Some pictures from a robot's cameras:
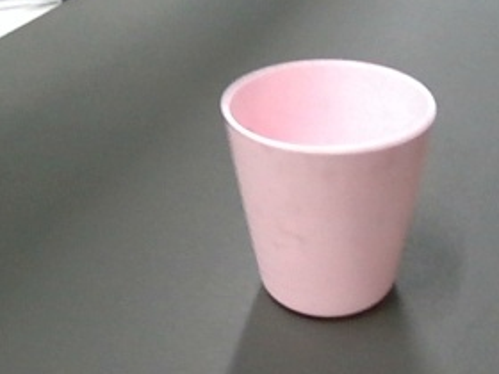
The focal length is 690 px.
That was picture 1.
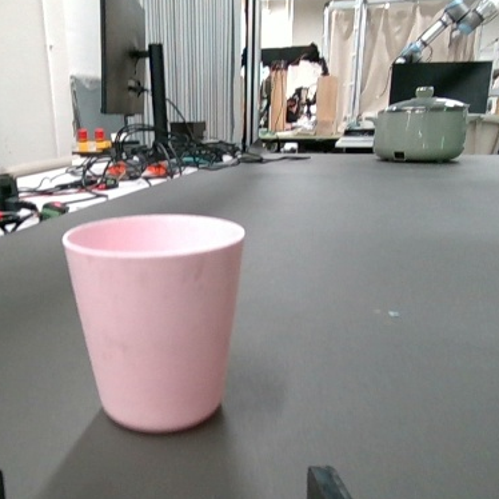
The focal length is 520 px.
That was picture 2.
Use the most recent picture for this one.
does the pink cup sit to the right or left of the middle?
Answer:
left
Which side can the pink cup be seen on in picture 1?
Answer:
right
